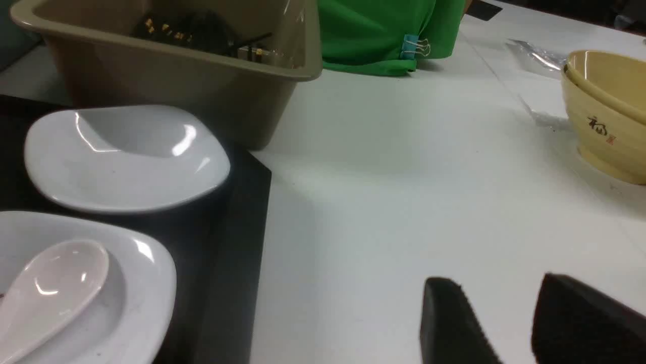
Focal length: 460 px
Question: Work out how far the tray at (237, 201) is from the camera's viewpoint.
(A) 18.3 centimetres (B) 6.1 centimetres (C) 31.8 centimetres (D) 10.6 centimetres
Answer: C

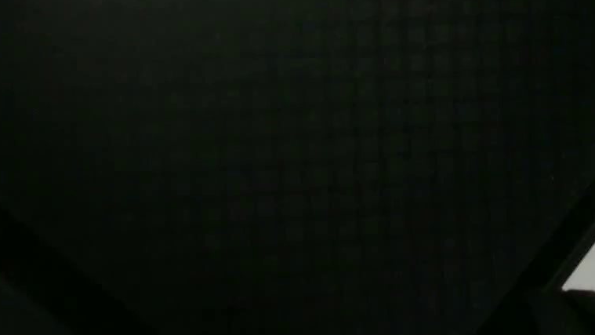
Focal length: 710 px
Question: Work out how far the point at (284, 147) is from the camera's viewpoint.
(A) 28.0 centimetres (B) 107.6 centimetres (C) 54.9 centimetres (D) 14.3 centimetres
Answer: A

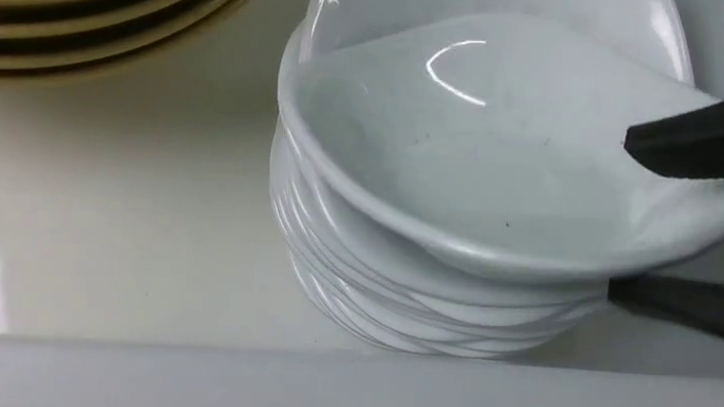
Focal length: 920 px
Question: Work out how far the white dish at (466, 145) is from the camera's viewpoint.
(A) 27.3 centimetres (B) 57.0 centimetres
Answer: A

